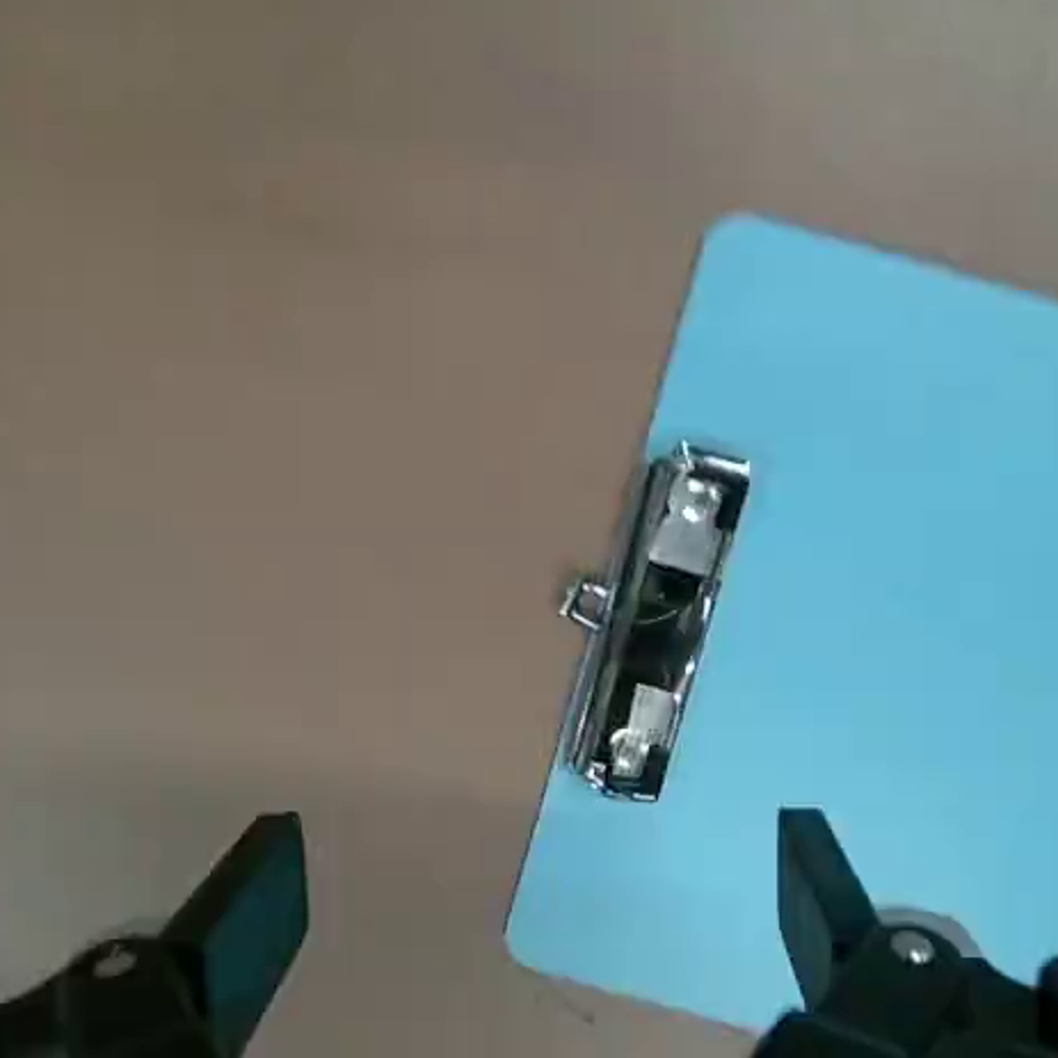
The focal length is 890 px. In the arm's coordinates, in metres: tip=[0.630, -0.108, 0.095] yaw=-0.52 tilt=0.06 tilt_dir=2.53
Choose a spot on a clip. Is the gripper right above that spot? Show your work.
Clip: at (652, 622)
Going straight down, the gripper lands at: (586, 676)
Error right in the image ≈ 0.019 m
Error up in the image ≈ 0.015 m
Image right, in the arm's axes = (cos(yaw), sin(yaw)) = (cos(-0.52), sin(-0.52)) = (0.868, -0.497)
Image up, in the arm's axes = (-sin(yaw), cos(yaw)) = (0.497, 0.868)
Move = error right × image right + error up × image up = 0.019 × (0.868, -0.497) + 0.015 × (0.497, 0.868) = (0.024, 0.004) m
New position = tip + move = (0.630, -0.108) + (0.024, 0.004) = (0.654, -0.104) m
Distance to move = √(0.024² + 0.004²) = 0.024 m
Lined up (within 0.02 m)? 0.024 ≥ 0.02, so no
